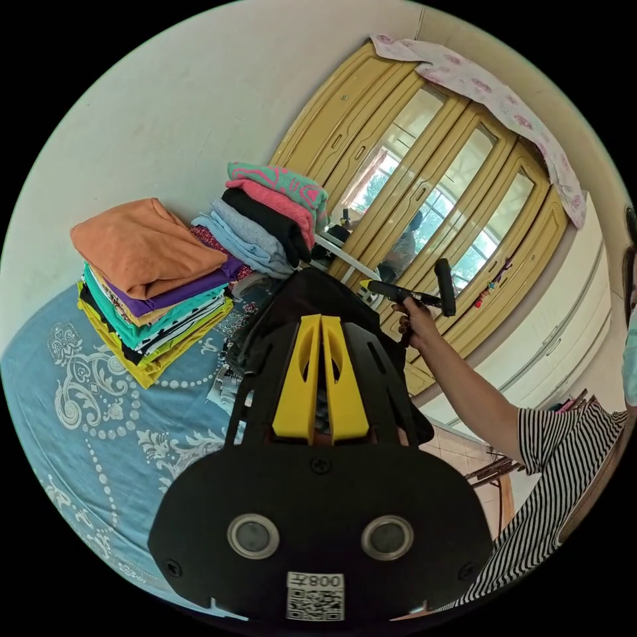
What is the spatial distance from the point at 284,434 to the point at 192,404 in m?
0.281

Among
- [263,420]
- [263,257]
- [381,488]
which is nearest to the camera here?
[381,488]

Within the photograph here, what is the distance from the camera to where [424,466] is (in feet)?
0.144

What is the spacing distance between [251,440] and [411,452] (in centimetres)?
5.5

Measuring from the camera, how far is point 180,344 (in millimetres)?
287

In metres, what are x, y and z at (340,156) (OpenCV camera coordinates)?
(0.073, -0.641, 0.539)

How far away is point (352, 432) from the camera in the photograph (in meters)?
0.062

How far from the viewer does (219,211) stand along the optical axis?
414 millimetres

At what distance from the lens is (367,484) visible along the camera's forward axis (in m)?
0.042

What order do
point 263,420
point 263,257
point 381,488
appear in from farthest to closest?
point 263,257 → point 263,420 → point 381,488

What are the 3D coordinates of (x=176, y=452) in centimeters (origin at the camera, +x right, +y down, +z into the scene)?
(-20.7, 18.2, 17.7)

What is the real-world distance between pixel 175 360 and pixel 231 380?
0.113 metres

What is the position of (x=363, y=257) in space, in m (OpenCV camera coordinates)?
(0.180, -0.287, 0.752)

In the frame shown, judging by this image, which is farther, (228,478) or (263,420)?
(263,420)

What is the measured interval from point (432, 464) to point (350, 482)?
2.8cm

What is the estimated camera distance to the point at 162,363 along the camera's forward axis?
9.61 inches

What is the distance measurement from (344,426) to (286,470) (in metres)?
0.027

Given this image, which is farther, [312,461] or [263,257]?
[263,257]

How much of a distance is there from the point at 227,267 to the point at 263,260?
114mm

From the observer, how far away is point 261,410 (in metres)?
0.067

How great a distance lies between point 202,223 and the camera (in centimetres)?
41.2

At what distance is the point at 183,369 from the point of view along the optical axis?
0.889 feet
